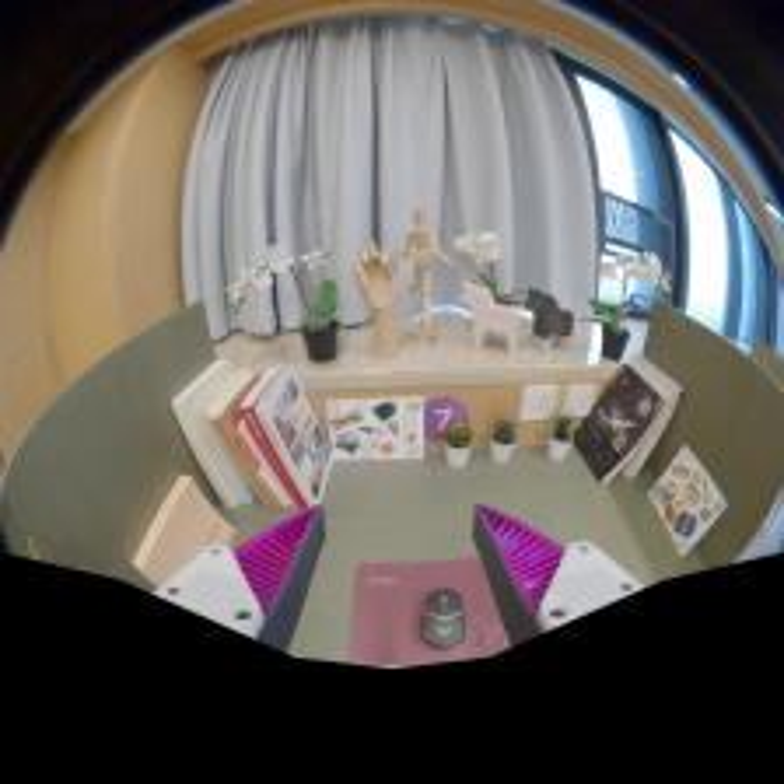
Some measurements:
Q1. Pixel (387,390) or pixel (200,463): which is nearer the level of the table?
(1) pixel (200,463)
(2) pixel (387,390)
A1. (1) pixel (200,463)

